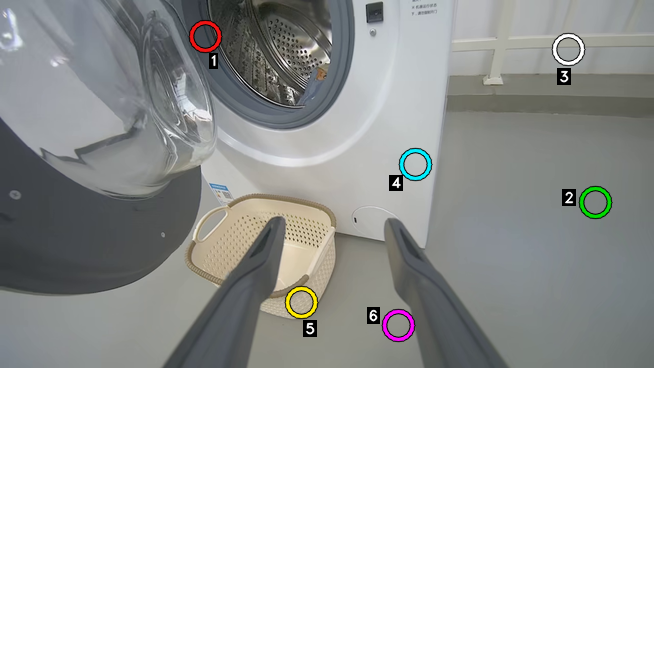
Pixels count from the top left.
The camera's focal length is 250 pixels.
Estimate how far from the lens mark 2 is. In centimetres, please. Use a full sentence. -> The distance from the camera to mark 2 is 51.4 cm.
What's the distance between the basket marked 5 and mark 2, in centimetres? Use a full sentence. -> In the real scene, the basket marked 5 and mark 2 are separated by 64.9 cm, point to point.
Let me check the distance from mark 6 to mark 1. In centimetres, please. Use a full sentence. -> The segment joining mark 6 and mark 1 has a length of 60.4 cm.
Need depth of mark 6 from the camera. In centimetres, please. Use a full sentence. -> The range from the camera to mark 6 is 40.6 cm.
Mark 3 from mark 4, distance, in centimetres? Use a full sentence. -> The estimated distance from mark 4 to mark 3 is 84.9 cm.
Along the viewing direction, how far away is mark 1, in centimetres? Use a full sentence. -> From the viewpoint of this photo, mark 1 is 45.1 cm away.
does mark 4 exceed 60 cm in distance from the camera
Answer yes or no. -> no
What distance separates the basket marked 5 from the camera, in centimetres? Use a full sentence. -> Looking through the camera, the basket marked 5 is about 40.7 cm away.
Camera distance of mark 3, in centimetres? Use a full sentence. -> The camera's distance to mark 3 comes out to 77.1 cm.
